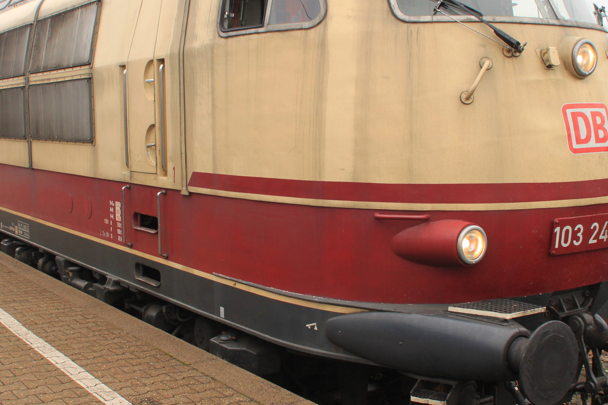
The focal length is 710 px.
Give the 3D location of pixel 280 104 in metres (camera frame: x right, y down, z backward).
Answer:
(-0.14, -0.58, -4.18)

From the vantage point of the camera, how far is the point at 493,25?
397 cm

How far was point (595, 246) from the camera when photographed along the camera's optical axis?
13.9 ft

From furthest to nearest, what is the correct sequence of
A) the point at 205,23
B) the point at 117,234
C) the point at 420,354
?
the point at 117,234, the point at 205,23, the point at 420,354

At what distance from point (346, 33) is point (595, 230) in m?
1.89

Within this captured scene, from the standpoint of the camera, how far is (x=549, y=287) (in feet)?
13.7

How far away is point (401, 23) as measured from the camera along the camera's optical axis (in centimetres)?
392

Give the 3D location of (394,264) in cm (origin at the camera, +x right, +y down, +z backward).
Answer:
(50, 34, -394)

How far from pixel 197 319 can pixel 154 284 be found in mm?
430

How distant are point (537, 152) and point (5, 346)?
13.3ft

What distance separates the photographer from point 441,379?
12.3ft

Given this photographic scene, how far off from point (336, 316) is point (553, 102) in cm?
176

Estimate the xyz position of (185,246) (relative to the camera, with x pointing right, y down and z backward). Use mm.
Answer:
(-835, 305, -5030)

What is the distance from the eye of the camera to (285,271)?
4.27 meters

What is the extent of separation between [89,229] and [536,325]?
4.09 m

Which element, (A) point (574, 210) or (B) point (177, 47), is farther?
(B) point (177, 47)

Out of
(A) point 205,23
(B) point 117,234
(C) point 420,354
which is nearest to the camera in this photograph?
(C) point 420,354

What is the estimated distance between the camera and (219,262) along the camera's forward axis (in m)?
4.72

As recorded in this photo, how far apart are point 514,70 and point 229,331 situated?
2.67m

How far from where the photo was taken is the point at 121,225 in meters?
5.87

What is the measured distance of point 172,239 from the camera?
517 cm

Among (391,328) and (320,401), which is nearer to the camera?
(391,328)

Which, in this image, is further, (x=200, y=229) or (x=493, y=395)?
(x=200, y=229)
